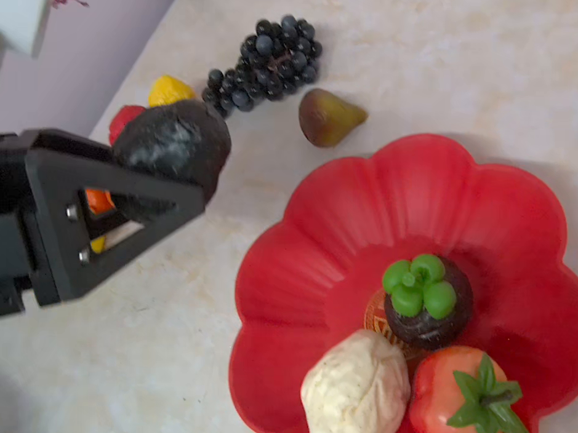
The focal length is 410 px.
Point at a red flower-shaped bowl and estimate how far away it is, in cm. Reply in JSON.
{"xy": [404, 203], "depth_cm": 34.9}
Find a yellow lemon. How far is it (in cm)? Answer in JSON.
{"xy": [165, 85], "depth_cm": 50.3}
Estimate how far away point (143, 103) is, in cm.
61.6
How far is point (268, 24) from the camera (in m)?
0.45
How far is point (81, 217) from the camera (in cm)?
20.1
